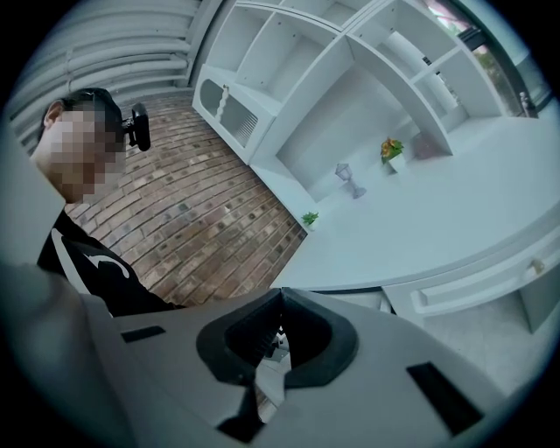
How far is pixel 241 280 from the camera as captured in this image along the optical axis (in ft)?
1.779

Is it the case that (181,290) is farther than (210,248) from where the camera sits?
No

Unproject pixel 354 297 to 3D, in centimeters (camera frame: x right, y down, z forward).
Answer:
(21.2, 21.8, 32.2)

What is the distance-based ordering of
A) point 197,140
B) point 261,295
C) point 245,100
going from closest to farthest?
point 261,295 → point 245,100 → point 197,140

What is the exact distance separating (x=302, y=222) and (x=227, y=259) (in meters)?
0.409

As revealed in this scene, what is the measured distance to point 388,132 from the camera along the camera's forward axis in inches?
18.85

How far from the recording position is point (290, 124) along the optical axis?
0.592 metres

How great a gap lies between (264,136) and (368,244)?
0.582 m

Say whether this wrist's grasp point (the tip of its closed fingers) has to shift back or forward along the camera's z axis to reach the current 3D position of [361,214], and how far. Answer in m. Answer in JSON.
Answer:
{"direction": "forward", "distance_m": 0.337}

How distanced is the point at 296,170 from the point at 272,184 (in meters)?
0.279

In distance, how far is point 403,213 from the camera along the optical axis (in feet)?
0.884

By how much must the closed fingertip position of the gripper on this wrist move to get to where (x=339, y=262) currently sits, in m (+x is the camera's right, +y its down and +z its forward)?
(0.162, 0.054, 0.217)

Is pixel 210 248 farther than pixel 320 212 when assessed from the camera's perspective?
No

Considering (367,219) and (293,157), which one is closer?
(367,219)

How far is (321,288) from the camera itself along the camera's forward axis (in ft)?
0.958

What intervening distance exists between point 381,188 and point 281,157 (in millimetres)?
665

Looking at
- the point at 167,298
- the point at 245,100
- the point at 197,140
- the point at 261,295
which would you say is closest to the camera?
the point at 261,295

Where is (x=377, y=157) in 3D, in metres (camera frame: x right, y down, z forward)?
(0.514, -0.338, 0.573)

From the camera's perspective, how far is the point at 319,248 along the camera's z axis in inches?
18.86

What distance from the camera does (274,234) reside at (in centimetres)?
74.1

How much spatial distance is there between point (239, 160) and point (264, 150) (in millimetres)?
264

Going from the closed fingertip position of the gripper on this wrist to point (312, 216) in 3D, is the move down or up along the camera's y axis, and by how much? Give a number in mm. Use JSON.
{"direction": "up", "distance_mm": 78}

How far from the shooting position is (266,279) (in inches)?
23.90

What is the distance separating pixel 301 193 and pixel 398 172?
1.726 ft

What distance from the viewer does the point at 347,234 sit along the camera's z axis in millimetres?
408

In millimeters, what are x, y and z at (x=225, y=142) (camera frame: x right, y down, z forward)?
(-398, -568, 824)

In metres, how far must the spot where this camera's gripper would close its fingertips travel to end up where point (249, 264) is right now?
0.529
